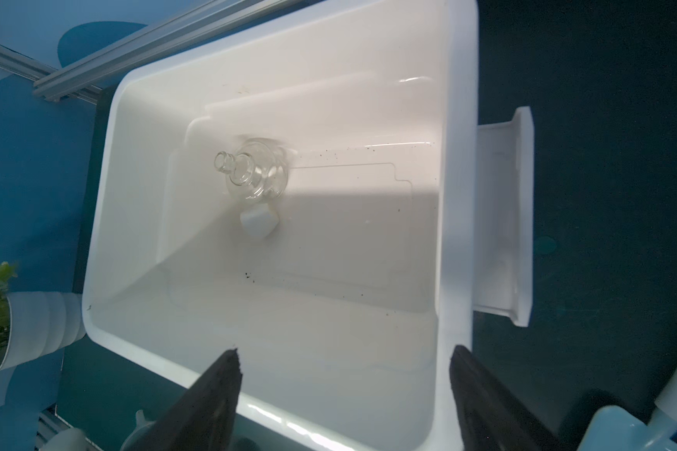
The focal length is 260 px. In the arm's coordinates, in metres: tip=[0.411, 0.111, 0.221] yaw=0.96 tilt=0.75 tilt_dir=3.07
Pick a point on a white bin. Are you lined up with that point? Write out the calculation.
White bin: at (333, 268)
Going straight down, the gripper lands at: (419, 292)
Error right in the image ~ -0.102 m
Error up in the image ~ 0.024 m
Image right, in the arm's axes = (cos(yaw), sin(yaw)) = (cos(0.96), sin(0.96)) = (0.574, 0.819)
Image up, in the arm's axes = (-sin(yaw), cos(yaw)) = (-0.819, 0.574)
Move = error right * image right + error up * image up = -0.102 * (0.574, 0.819) + 0.024 * (-0.819, 0.574) = (-0.078, -0.070) m
Goal = tip + move = (0.411, 0.111) + (-0.078, -0.070) = (0.333, 0.041) m
Length of the move = sqrt((-0.078)**2 + (-0.070)**2) = 0.105 m
Lined up (within 0.02 m)? 0.105 >= 0.02, so no
